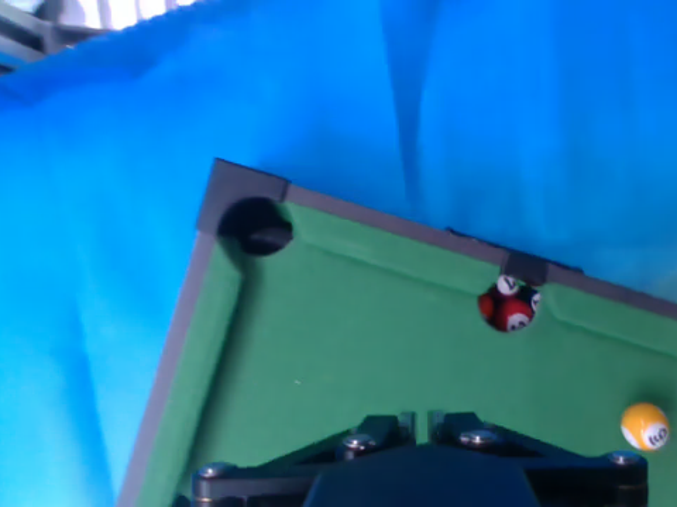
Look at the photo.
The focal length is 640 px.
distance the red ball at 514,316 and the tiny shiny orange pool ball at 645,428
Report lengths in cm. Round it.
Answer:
Measured in 3D, the distance from the red ball at 514,316 to the tiny shiny orange pool ball at 645,428 is 10 cm.
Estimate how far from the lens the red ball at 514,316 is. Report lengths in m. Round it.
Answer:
The distance from the camera to the red ball at 514,316 is 0.39 m.
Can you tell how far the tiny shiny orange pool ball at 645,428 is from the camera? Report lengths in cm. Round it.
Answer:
Looking through the camera, the tiny shiny orange pool ball at 645,428 is about 35 cm away.
